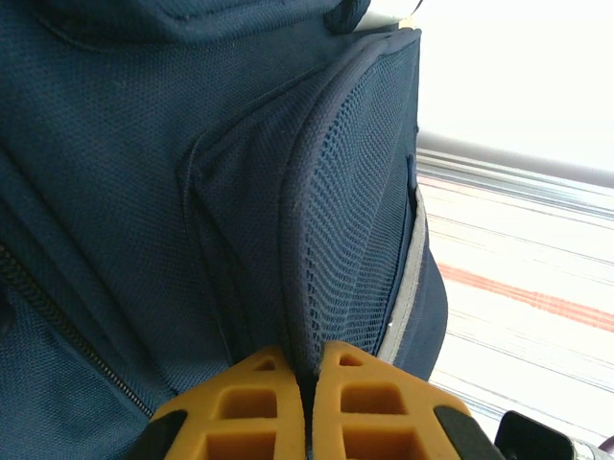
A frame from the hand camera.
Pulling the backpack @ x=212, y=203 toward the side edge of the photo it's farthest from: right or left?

right

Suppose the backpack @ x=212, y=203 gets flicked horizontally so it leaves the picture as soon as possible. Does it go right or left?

left

